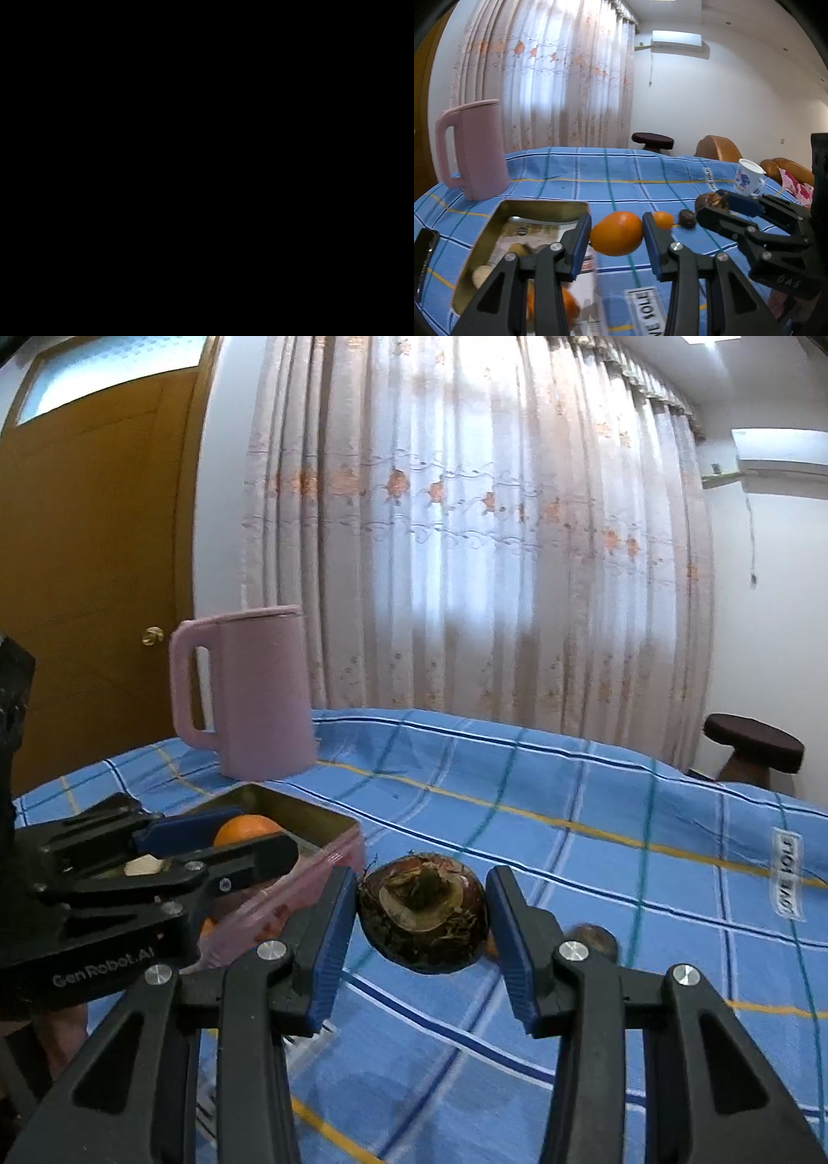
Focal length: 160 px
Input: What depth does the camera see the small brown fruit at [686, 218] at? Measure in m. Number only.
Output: 0.251
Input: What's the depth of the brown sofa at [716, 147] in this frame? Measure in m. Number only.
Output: 1.228
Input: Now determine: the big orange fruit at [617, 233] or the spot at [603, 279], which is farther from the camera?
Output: spot at [603, 279]
